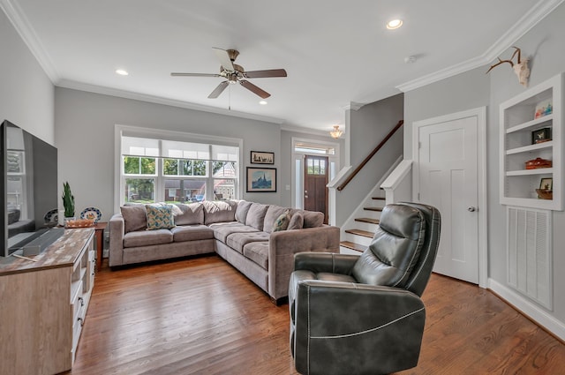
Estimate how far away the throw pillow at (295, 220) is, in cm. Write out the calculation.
Endpoints: (297, 211), (297, 229)
Real span: about 20.8 cm
Span in pixels = 229 - 211 = 18 px
Focal length: about 250 px
Depth = focal length * real span / span in pixels = 250 * 20.8 / 18 = 288.9 cm
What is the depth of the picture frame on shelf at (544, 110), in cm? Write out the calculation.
Endpoints: (551, 99), (534, 119)
Real span: about 23.1 cm
Span in pixels = sqrt((551 - 534)^2 + (119 - 99)^2) = 26 px
Depth = focal length * real span / span in pixels = 250 * 23.1 / 26 = 222.1 cm
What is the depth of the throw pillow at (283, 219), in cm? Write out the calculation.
Endpoints: (287, 209), (280, 231)
Real span: about 27.9 cm
Span in pixels = sqrt((287 - 280)^2 + (231 - 209)^2) = 23 px
Depth = focal length * real span / span in pixels = 250 * 27.9 / 23 = 303.3 cm
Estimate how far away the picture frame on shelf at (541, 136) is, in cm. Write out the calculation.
Endpoints: (531, 137), (551, 133)
Real span: about 18.4 cm
Span in pixels = sqrt((551 - 531)^2 + (137 - 133)^2) = 20 px
Depth = focal length * real span / span in pixels = 250 * 18.4 / 20 = 230.0 cm
